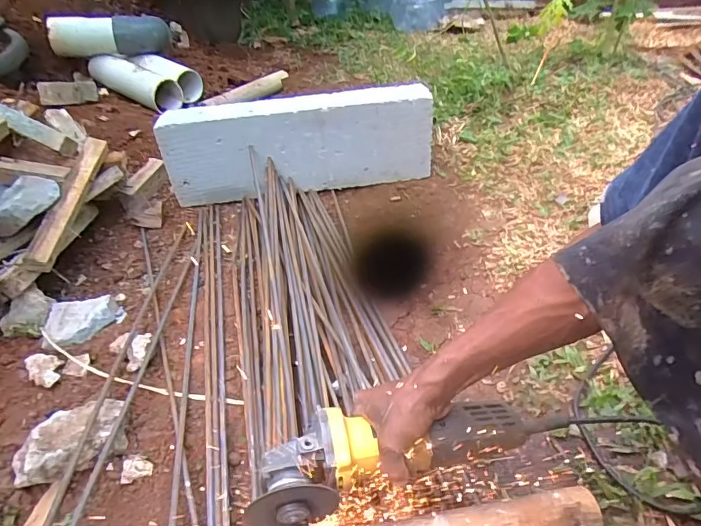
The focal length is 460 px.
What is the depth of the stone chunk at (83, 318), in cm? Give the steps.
Endpoints: (42, 328), (124, 316)
Physical size ≈ 13.8 cm
Size in the image = √((124 - 42)² + (328 - 316)²) = 83 px
Depth = focal length × physical size / size in the image = 460 × 13.8 / 83 = 76.5 cm
